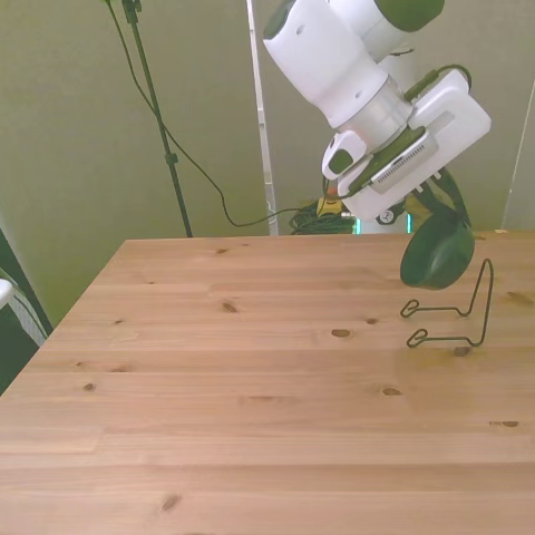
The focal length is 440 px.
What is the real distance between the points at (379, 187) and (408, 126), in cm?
8.2
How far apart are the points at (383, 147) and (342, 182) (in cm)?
6.5
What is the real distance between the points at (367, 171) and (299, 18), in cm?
18.5
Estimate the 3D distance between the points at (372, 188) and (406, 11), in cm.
19.5
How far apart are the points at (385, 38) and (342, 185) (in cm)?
17.2
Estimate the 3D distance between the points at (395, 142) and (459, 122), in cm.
7.6
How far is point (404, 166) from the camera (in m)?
0.536
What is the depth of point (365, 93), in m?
0.471
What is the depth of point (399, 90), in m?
0.492
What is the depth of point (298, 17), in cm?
43.8
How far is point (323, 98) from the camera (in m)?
0.482
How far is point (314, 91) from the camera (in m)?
0.477
